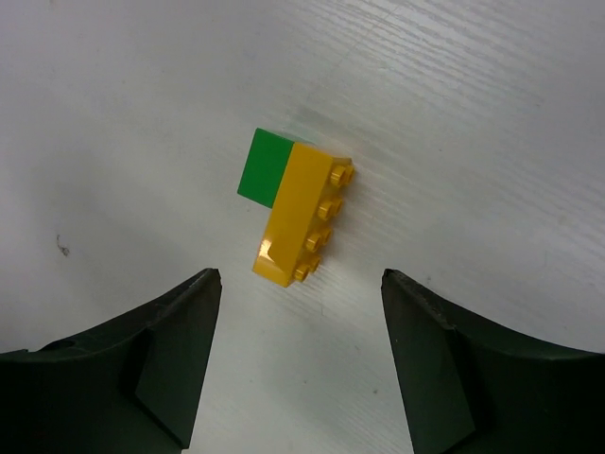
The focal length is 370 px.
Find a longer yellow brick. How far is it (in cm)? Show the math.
Location: (298, 213)
Edge pixels: (279, 283), (325, 153)
Apparent size = √((325 − 279)² + (283 − 153)²) = 138 px
True size ≈ 6.2 cm
Distance from the camera = focal length × true size / apparent size = 370 × 6.2 / 138 = 16.6 cm
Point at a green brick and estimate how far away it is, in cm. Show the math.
Location: (265, 168)
Edge pixels: (253, 200), (275, 134)
Apparent size = √((275 − 253)² + (200 − 134)²) = 70 px
True size ≈ 3.1 cm
Distance from the camera = focal length × true size / apparent size = 370 × 3.1 / 70 = 16.4 cm
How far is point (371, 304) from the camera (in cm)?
18.9
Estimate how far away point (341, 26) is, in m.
0.17
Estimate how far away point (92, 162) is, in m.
0.24
